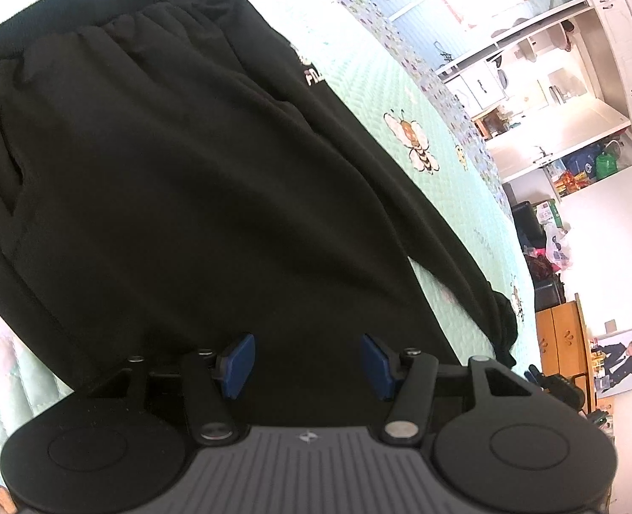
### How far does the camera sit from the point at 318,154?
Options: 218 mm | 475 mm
218 mm

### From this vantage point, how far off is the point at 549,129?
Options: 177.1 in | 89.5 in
89.5 in

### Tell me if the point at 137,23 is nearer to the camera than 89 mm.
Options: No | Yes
No

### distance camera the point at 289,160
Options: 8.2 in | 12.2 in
8.2 in

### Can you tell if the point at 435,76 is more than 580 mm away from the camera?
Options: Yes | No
Yes

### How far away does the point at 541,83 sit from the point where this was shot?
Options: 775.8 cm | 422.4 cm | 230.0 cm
230.0 cm

